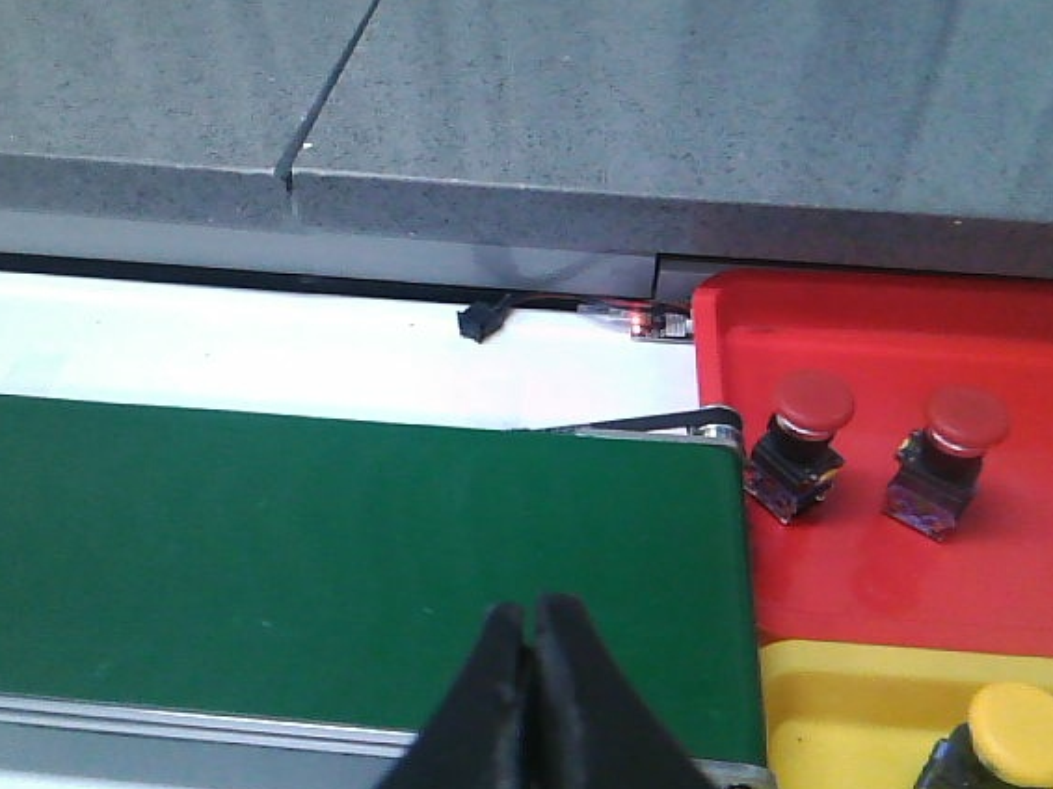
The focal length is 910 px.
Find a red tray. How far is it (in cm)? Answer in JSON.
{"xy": [1027, 581], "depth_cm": 45.0}
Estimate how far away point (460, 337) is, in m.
0.58
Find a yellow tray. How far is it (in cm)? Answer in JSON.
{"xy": [858, 713], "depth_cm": 39.6}
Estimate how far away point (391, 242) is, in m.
0.58
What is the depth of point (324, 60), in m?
0.63
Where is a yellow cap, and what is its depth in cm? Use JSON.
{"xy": [1027, 739], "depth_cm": 31.8}
